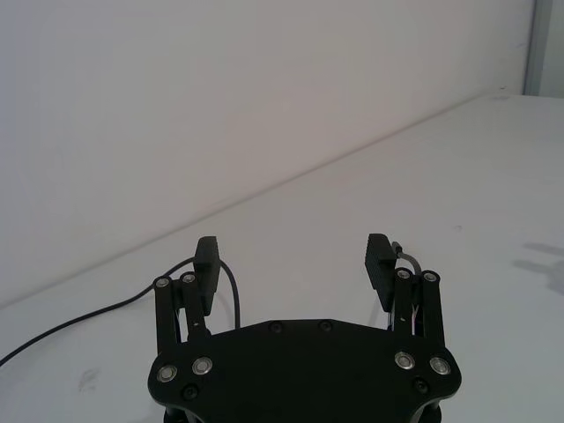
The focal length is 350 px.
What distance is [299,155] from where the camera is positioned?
0.61 meters

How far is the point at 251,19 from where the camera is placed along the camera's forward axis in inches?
19.26

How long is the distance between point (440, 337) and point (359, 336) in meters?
0.04

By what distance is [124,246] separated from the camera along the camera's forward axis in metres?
0.51

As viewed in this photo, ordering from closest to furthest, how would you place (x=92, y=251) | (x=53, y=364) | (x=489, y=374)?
(x=489, y=374), (x=53, y=364), (x=92, y=251)

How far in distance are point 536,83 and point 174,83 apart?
79.1 centimetres

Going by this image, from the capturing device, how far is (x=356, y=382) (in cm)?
9.7

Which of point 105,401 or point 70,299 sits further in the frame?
point 70,299

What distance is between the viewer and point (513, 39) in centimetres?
79.7

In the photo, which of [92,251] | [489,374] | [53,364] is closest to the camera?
[489,374]

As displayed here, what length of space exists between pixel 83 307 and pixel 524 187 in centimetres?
58.1

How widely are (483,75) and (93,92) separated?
0.81m

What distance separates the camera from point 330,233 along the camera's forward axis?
1.559 ft

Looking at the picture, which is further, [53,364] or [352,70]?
[352,70]

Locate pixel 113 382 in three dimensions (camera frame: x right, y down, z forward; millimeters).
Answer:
(-162, 163, 331)

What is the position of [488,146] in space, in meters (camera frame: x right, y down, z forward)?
(0.342, -0.109, 0.567)

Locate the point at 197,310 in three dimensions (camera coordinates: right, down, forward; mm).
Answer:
(-34, 40, 140)

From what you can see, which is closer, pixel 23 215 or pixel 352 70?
pixel 23 215

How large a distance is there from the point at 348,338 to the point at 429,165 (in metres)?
0.52

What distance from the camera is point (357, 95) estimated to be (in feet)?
2.08

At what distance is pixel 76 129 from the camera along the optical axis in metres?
0.43

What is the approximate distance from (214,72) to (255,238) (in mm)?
243

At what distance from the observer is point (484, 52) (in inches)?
30.04
